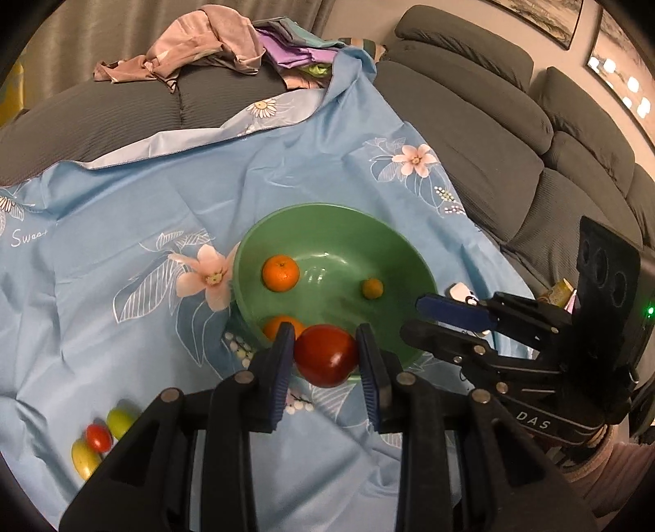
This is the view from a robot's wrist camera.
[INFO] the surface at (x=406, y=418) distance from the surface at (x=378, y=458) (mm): 179
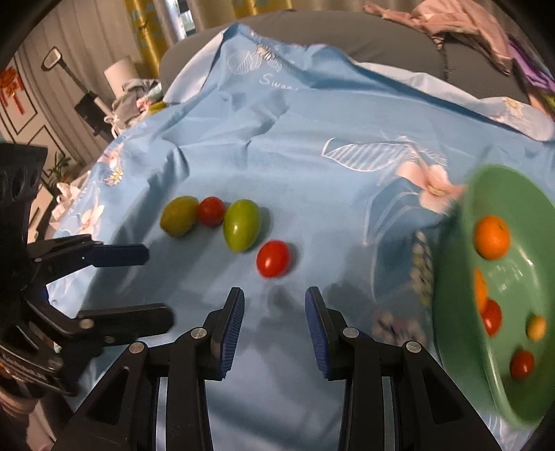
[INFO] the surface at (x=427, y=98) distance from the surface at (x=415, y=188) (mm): 342
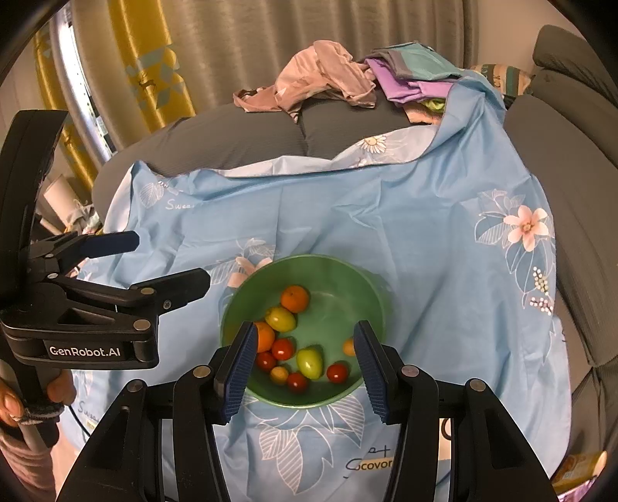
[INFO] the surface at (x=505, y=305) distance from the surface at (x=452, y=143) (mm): 375
